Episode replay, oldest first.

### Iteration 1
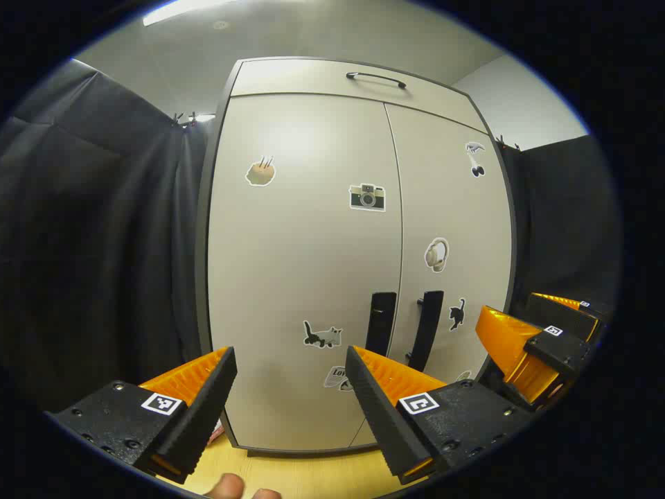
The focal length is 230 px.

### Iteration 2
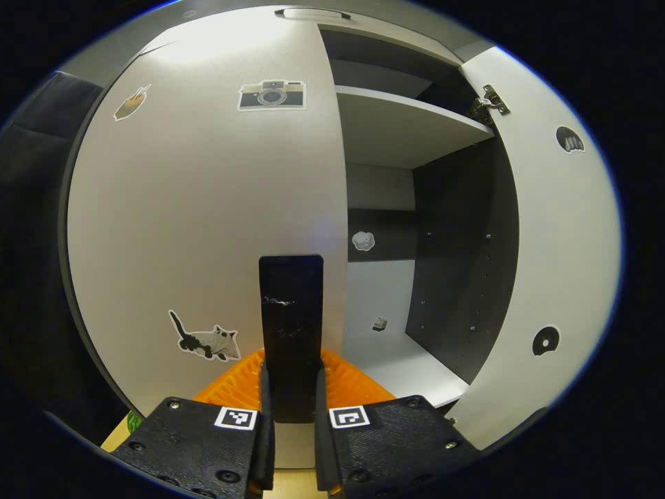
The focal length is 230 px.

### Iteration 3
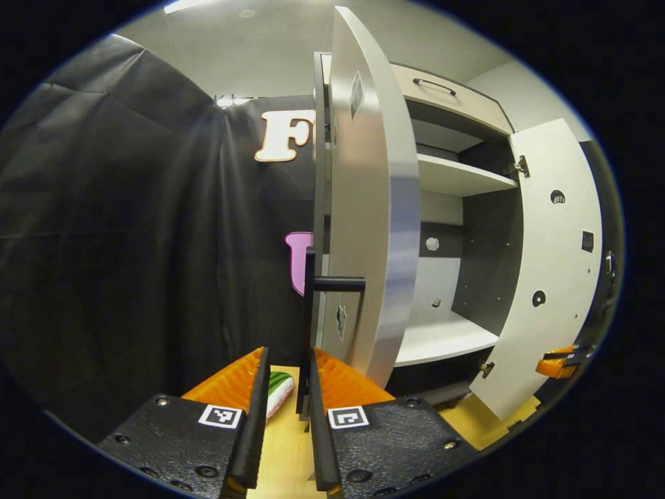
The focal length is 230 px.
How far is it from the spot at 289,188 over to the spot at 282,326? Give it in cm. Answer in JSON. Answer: {"result_cm": 28.4}
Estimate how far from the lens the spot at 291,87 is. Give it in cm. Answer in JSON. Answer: {"result_cm": 35.0}
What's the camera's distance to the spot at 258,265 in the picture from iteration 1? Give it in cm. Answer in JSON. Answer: {"result_cm": 25.7}
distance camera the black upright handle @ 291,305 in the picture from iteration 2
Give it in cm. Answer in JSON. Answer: {"result_cm": 10.5}
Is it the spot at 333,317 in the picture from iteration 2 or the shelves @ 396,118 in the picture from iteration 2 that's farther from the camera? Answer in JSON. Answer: {"result": "shelves @ 396,118 in the picture from iteration 2"}
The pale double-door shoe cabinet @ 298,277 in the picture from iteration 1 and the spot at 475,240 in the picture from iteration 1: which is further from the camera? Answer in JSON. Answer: {"result": "spot at 475,240 in the picture from iteration 1"}
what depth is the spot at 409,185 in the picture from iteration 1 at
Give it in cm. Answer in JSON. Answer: {"result_cm": 30.0}
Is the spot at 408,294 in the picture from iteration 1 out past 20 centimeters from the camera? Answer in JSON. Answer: {"result": true}
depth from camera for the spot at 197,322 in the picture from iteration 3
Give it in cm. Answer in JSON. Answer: {"result_cm": 32.7}
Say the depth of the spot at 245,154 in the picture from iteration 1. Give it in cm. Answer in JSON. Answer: {"result_cm": 25.5}
